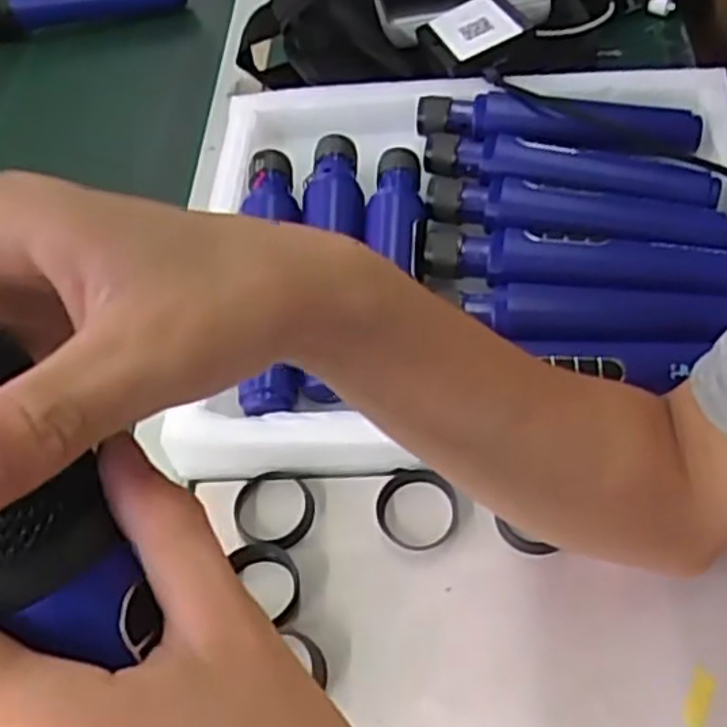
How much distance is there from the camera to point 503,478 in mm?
309

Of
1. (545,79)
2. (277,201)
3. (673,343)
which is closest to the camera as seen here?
(673,343)

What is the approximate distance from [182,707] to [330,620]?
23.9 centimetres

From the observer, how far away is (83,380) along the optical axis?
182 millimetres

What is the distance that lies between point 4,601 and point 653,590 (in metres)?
0.32

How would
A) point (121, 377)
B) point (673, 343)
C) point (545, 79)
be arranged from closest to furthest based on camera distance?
point (121, 377) → point (673, 343) → point (545, 79)

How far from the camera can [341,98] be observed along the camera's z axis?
566 millimetres

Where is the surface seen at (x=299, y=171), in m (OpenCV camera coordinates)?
(-0.046, -0.141, 0.593)

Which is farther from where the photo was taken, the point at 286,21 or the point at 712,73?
the point at 286,21

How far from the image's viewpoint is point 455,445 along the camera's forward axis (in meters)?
0.30

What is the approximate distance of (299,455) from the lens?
0.44 metres

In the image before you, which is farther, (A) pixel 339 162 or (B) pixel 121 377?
(A) pixel 339 162

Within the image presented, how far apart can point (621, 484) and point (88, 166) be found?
64.8 centimetres

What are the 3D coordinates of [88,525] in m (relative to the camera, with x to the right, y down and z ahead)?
(-0.065, 0.038, 0.197)

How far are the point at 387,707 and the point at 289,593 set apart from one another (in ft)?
0.25

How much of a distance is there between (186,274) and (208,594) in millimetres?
79

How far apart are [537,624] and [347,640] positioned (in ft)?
0.32

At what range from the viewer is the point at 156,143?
2.585 ft

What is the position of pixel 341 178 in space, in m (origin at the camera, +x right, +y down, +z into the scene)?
(-0.014, -0.118, 0.515)

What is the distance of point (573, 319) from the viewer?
44.5 centimetres

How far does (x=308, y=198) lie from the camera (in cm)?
52.0

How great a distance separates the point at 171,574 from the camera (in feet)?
0.66

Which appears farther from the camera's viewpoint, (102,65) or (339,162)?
(102,65)
